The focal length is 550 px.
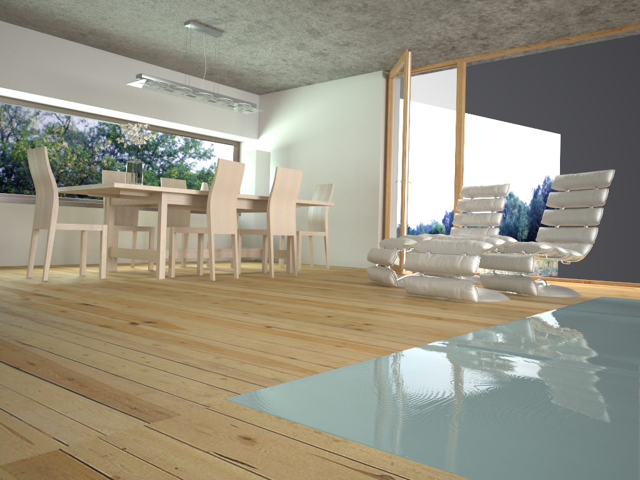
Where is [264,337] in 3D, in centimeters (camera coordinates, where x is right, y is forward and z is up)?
(-22, 217, -45)

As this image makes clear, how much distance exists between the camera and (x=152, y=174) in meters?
7.36

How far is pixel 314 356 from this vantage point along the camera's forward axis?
6.07ft

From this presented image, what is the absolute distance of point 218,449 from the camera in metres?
1.04

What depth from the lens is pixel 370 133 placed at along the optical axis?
6.91 m

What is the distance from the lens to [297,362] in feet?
5.76

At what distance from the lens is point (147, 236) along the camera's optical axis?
22.4ft

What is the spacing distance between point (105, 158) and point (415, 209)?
1917 cm

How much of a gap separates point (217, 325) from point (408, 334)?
82 centimetres

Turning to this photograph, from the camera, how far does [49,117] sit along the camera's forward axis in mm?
6318

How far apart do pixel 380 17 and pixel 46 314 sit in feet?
13.0

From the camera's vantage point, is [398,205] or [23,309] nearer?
[23,309]

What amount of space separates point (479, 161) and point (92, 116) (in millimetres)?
4576

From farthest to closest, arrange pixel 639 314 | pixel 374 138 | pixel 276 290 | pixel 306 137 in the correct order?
pixel 306 137, pixel 374 138, pixel 276 290, pixel 639 314

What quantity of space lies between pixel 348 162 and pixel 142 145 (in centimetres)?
269

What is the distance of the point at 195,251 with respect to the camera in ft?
17.7

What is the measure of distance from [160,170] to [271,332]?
565 cm

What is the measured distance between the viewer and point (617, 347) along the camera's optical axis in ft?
7.05

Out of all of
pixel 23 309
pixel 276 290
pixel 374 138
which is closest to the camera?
pixel 23 309

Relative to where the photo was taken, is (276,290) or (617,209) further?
(617,209)

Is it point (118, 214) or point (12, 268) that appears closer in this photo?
point (12, 268)

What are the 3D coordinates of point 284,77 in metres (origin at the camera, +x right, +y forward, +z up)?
(-0.46, 7.25, 1.91)

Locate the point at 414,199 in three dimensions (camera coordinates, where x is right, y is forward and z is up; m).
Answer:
(4.19, 24.66, 1.05)
